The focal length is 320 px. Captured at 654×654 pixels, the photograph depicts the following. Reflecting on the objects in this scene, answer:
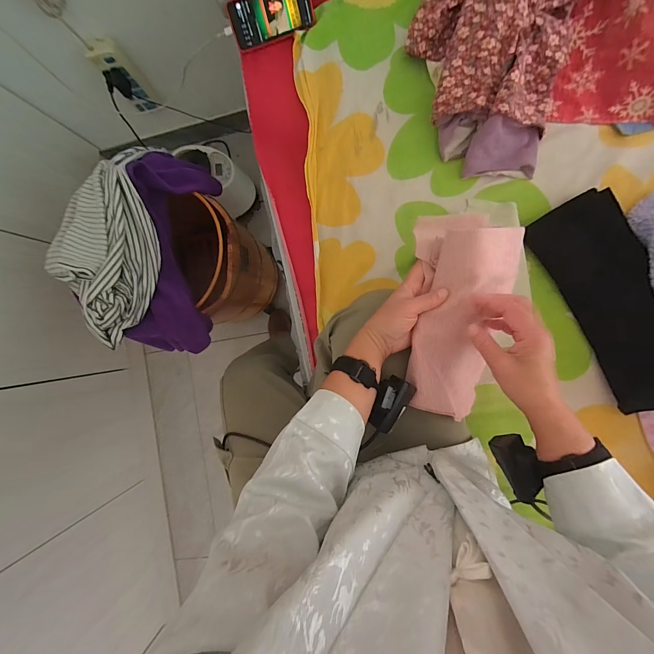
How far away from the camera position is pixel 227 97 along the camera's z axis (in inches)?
36.83

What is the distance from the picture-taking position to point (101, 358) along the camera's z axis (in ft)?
3.29

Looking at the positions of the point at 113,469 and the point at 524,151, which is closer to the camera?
the point at 524,151

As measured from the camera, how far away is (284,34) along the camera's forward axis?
599 mm

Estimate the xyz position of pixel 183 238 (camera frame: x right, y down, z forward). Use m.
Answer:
(-0.396, -0.245, 0.876)

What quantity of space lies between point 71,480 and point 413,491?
3.517 ft

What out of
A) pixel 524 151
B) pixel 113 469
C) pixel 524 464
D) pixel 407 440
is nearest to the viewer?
pixel 524 464

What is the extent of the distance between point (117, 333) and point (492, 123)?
2.460 ft

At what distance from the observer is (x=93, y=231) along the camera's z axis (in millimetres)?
600

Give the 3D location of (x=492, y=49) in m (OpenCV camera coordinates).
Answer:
(0.248, -0.416, 0.477)

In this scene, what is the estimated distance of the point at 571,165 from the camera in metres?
0.53

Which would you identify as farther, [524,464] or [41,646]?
[41,646]

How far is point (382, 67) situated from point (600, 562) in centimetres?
72.8

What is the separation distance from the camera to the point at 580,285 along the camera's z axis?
0.55 m

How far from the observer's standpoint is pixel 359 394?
36.1cm

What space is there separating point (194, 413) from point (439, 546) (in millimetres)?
1102

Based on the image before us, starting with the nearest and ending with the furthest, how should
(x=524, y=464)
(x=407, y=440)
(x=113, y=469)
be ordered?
(x=524, y=464) → (x=407, y=440) → (x=113, y=469)

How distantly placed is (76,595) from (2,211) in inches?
41.03

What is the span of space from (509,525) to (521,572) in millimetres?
44

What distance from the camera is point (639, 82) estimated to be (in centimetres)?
50.1

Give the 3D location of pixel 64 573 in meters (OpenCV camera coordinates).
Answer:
(-0.722, 0.679, 0.874)

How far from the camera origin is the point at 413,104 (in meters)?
0.56

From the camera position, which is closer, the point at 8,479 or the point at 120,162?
the point at 120,162
